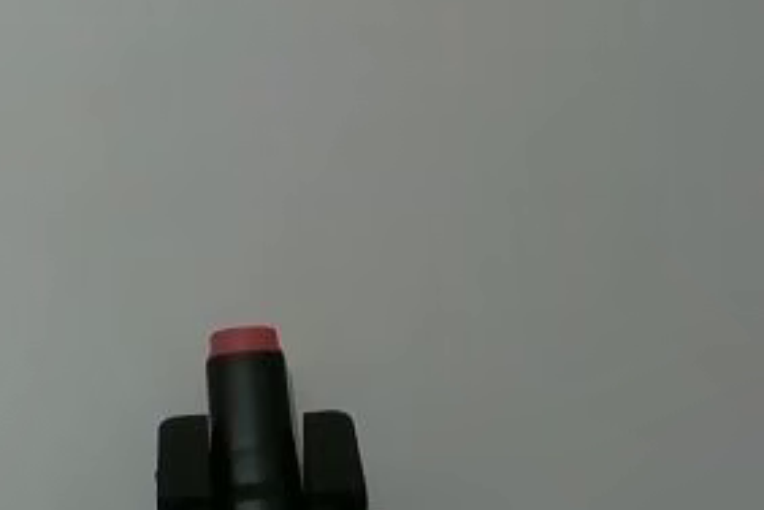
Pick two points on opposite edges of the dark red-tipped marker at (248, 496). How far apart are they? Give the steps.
True size ≈ 1.2 cm
Endpoints: (217, 500), (298, 492)
Size in the image = √((298 − 217)² + (500 − 492)²) = 81 px
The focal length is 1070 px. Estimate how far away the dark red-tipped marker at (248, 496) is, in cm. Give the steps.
Depth = focal length × true size / size in the image = 1070 × 1.2 / 81 = 15.9 cm
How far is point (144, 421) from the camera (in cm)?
19.5
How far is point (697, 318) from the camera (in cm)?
20.8
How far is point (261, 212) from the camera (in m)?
0.219
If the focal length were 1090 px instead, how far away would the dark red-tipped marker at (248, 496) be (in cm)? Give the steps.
Depth = focal length × true size / size in the image = 1090 × 1.2 / 81 = 16.1 cm
